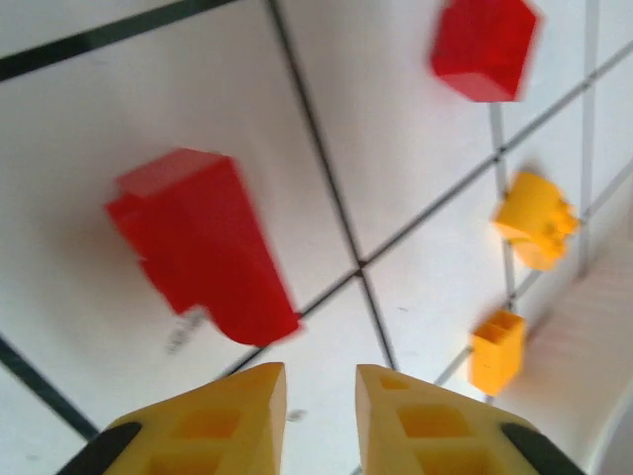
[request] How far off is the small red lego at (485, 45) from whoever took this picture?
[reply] 13.1cm
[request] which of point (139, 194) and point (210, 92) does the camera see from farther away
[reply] point (210, 92)
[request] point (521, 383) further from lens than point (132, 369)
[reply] yes
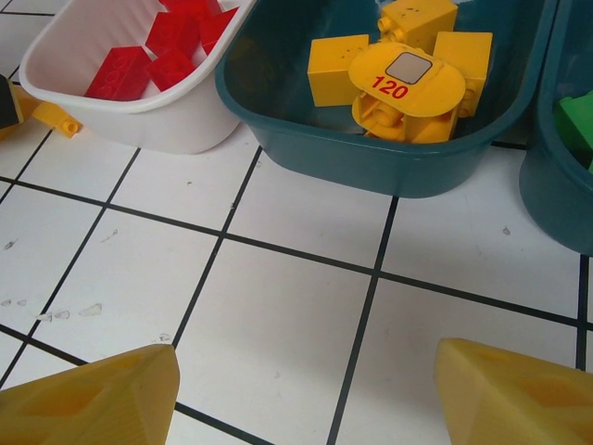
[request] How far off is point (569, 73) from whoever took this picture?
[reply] 22.7cm
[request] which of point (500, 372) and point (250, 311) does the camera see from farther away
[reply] point (250, 311)
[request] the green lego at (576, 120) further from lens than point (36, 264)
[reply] no
